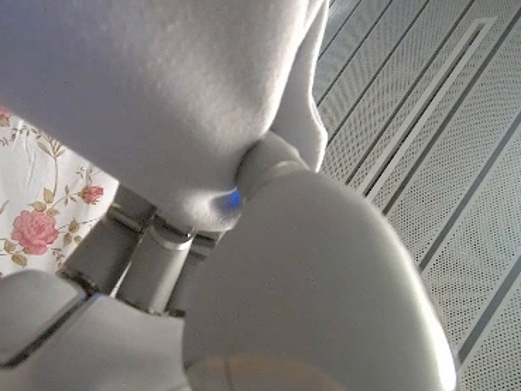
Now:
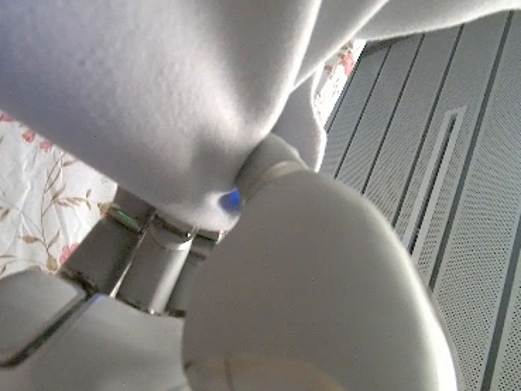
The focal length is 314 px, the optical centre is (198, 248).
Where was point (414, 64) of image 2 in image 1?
out of view
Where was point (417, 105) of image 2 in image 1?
[449, 3]
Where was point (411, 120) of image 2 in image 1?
[437, 21]
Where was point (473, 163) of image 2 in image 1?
[480, 80]
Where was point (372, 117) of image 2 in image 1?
[398, 9]
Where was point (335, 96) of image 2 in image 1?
out of view
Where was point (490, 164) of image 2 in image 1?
[495, 85]
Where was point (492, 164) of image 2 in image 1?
[496, 85]
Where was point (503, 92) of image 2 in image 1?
out of view
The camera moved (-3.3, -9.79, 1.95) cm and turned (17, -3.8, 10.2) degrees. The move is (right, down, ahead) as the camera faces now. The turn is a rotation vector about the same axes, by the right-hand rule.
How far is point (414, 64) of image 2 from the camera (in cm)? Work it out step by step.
Match in image 1: out of view, so can't triangulate
Depth by eye ~ 179.1 cm
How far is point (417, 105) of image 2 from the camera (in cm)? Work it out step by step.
Match in image 1: (449, 3)
Lens distortion: small, but non-square pixels can throw off triangulation
Depth by eye ~ 162.6 cm
